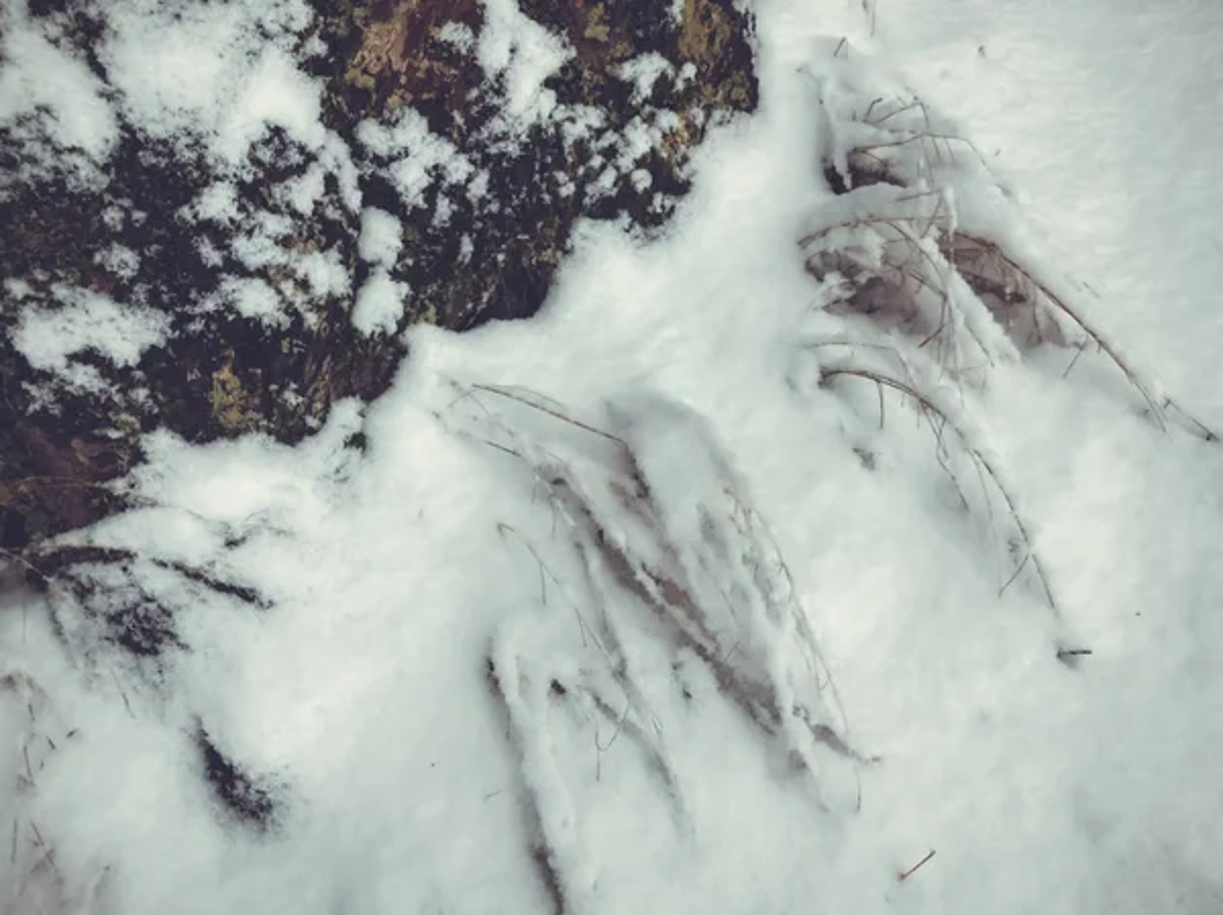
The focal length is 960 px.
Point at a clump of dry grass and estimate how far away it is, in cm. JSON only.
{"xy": [942, 286], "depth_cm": 84.0}
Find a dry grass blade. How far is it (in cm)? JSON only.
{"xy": [1089, 331], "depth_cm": 81.5}
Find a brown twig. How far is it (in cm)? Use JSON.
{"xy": [973, 453], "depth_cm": 79.3}
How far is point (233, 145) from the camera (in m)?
0.667
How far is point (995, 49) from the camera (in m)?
1.050
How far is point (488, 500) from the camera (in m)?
0.785
